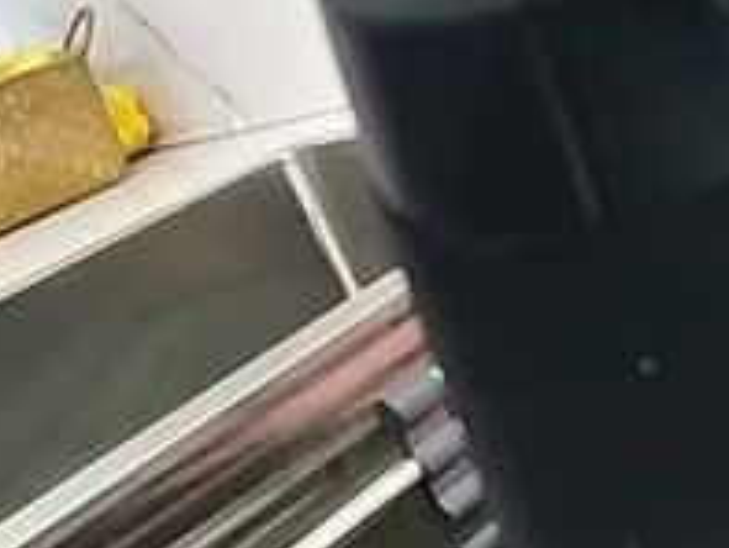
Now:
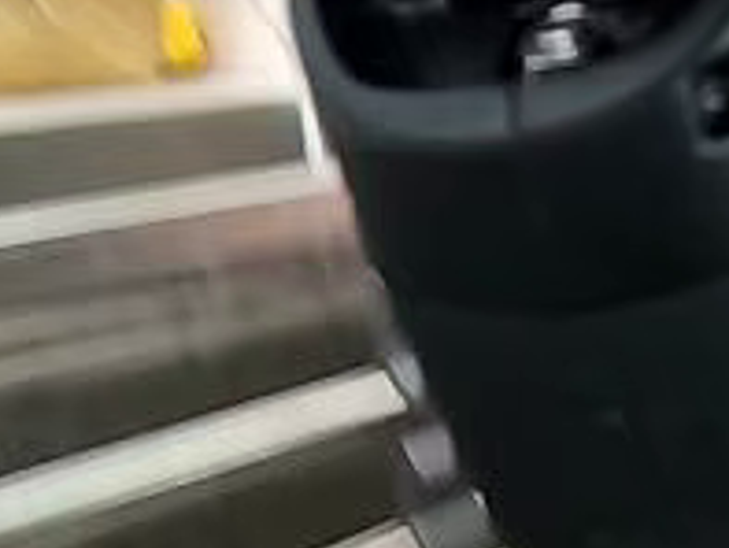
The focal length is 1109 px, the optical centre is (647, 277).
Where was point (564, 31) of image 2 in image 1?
moved
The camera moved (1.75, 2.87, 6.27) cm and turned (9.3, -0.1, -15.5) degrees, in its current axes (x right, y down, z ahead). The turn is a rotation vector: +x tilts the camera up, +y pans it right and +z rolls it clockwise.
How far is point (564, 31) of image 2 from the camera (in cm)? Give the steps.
Match in image 1: it moved, so can't triangulate
Depth ≈ 5.3 cm
